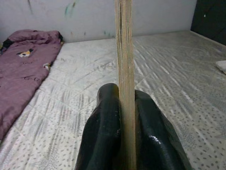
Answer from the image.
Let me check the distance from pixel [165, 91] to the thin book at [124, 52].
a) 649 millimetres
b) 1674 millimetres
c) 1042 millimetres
a)
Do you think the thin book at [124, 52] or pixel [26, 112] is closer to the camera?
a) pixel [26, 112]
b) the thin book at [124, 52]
b)
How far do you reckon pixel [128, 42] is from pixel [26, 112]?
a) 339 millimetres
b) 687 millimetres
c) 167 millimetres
b)
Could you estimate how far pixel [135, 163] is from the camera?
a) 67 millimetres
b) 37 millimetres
a)
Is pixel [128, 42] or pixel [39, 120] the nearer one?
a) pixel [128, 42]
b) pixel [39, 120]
a)
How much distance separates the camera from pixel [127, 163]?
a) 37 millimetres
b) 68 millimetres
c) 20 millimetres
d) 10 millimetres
b)
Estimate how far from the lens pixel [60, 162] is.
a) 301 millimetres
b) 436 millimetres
b)
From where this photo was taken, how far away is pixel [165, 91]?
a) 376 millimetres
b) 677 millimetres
b)
